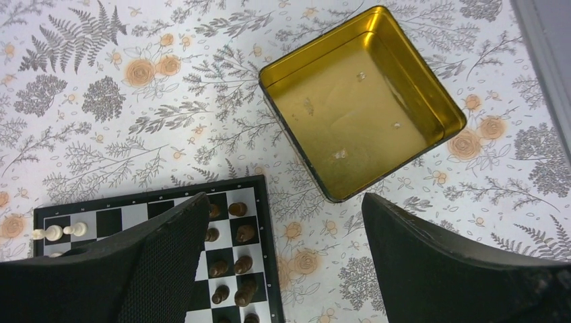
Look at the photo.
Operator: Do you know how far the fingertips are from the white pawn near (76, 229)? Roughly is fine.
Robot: Something like 0.31 m.
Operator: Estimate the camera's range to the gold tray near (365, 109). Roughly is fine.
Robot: I'd estimate 0.36 m.
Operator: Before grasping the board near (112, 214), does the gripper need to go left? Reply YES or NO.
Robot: YES.
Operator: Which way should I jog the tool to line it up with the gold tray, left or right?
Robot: Right, no doubt.
